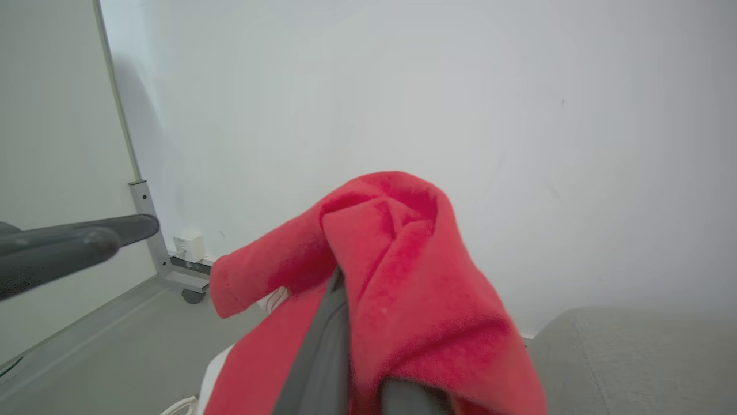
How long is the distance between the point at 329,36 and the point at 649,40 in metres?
0.563

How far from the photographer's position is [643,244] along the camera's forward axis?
1.687 feet

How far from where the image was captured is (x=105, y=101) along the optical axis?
0.679 meters

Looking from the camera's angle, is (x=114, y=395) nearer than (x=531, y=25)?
No

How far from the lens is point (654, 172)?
467 millimetres

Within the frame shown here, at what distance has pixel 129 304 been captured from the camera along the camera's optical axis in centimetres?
81.3

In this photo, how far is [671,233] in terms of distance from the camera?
1.606 feet

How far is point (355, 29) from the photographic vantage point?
1.824ft

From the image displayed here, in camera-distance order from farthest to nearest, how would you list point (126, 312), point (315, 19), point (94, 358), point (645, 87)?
point (126, 312) → point (94, 358) → point (315, 19) → point (645, 87)

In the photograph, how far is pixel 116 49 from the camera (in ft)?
2.603

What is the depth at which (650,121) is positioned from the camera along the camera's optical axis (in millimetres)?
442

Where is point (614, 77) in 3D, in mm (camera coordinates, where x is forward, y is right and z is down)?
(439, 410, -253)

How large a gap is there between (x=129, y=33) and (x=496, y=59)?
981 millimetres

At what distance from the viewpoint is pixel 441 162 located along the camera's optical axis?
595 mm

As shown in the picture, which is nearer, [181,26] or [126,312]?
[181,26]

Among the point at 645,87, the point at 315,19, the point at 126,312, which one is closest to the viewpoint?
the point at 645,87

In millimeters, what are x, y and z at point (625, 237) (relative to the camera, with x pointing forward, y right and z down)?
(521, 501, 13)

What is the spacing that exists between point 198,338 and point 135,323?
0.226 m

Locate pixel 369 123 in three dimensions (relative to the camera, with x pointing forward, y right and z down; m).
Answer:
(0.618, 0.006, -0.237)

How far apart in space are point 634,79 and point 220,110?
892mm

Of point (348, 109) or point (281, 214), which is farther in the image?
point (281, 214)

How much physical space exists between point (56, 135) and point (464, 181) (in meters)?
0.914

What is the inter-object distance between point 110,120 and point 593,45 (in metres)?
1.069
